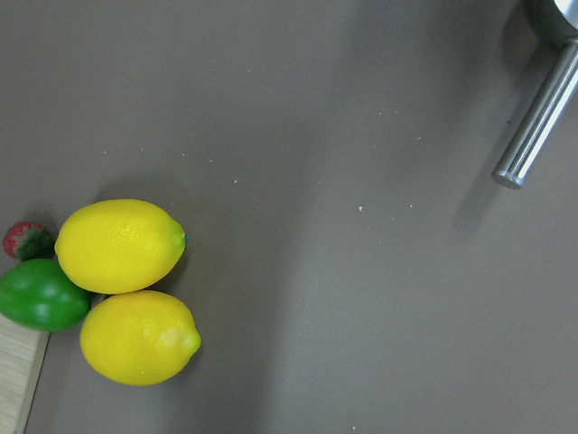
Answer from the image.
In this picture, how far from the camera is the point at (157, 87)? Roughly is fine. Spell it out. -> three hundred twenty millimetres
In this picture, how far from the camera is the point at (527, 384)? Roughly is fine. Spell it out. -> three hundred thirteen millimetres
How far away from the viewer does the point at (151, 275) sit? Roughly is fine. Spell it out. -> two hundred eighty-nine millimetres
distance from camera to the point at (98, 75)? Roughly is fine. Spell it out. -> three hundred twenty-four millimetres
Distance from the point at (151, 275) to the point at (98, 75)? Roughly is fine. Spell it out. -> one hundred sixty-three millimetres
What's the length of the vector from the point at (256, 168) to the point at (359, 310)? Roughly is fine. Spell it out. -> one hundred thirty-four millimetres
